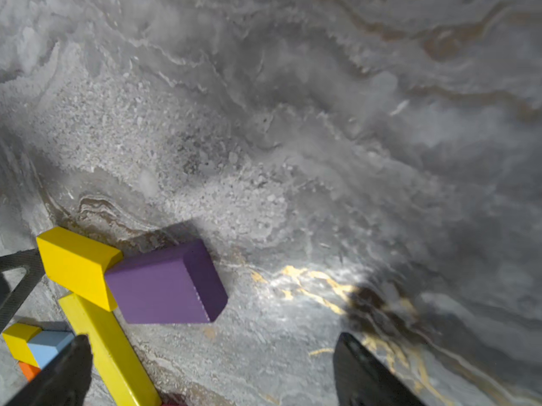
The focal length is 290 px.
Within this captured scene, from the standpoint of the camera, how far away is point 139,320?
136mm

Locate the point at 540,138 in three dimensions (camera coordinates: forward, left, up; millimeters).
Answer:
(78, -60, 14)

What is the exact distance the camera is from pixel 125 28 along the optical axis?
0.10m

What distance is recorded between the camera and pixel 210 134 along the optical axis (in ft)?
0.35

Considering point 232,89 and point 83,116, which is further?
point 83,116

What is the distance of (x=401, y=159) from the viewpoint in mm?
88

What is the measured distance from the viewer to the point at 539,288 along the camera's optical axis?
8.9 centimetres

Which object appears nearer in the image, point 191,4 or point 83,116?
point 191,4

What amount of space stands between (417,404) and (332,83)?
0.253 feet

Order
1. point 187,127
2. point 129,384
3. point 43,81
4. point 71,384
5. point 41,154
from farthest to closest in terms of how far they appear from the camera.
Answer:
point 129,384
point 41,154
point 43,81
point 187,127
point 71,384

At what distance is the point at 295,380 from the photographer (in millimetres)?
133

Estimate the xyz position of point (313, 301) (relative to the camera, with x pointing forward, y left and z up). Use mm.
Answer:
(115, -14, -34)

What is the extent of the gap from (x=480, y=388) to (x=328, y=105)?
3.62 inches

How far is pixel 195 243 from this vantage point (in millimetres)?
122

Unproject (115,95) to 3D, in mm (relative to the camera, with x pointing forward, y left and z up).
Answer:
(114, 68, 44)

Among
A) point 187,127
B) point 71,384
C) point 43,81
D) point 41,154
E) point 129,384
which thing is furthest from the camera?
point 129,384

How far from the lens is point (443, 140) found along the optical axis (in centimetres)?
8.4

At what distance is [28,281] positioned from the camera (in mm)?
177

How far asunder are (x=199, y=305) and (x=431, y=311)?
3.11 inches

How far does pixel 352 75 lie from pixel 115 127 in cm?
10.1

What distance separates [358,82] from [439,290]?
62mm

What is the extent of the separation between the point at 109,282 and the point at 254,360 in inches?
3.13

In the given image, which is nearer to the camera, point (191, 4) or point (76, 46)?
point (191, 4)
